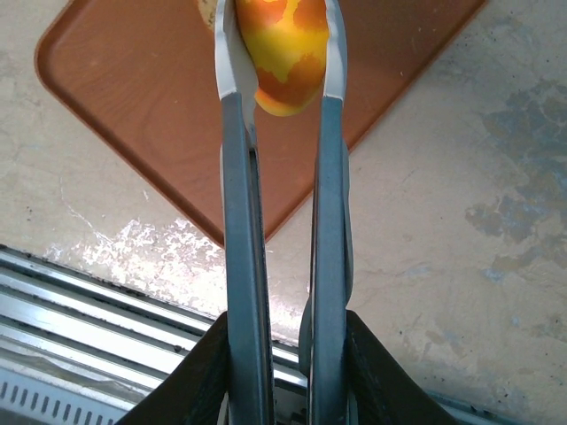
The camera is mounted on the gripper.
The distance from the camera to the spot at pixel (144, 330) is 13.0 inches.
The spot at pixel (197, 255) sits 12.7 inches from the camera.
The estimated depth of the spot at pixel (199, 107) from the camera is 12.2 inches.
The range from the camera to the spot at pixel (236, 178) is 3.7 inches.
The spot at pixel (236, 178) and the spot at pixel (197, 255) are 9.5 inches apart.
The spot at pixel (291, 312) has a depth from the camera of 12.7 inches.
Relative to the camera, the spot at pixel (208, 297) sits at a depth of 12.8 inches.
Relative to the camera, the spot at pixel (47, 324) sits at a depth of 13.1 inches.
